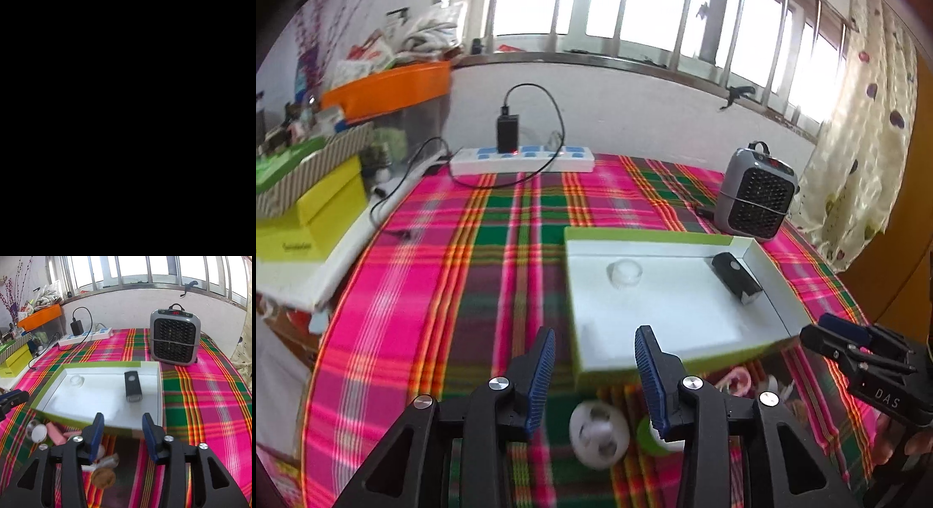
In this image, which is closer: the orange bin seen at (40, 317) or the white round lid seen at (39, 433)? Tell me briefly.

It looks like the white round lid is nearer.

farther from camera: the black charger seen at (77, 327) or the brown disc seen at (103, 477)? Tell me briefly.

Looks like the black charger.

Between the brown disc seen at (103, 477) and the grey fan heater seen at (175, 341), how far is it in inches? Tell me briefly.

10.7 inches or so.

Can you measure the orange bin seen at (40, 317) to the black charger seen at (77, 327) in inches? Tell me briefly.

Somewhere around 8.8 inches.

